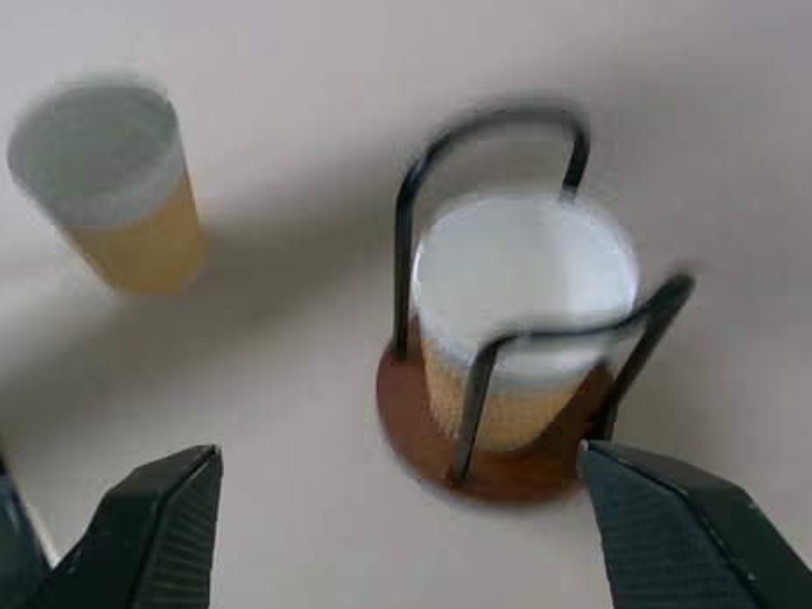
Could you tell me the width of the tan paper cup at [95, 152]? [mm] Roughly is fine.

Around 65 mm.

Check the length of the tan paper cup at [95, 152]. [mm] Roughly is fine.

Around 101 mm.

